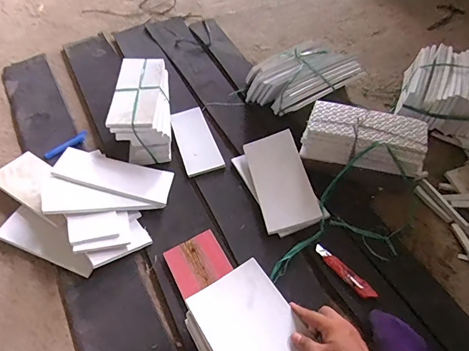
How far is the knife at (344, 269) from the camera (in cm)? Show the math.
Opposite edges: (316, 244), (373, 297)
Physical size across the view ~ 17.4 cm
Size in pixels = sqrt((373 - 316)**2 + (297 - 244)**2) = 78 px
Focal length ~ 370 px
Depth = focal length * physical size / size in pixels = 370 * 17.4 / 78 = 82.5 cm
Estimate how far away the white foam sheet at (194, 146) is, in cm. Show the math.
Opposite edges: (187, 109), (208, 172)
Physical size across the view ~ 19.3 cm
Size in pixels = sqrt((208 - 187)**2 + (172 - 109)**2) = 66 px
Depth = focal length * physical size / size in pixels = 370 * 19.3 / 66 = 108.2 cm
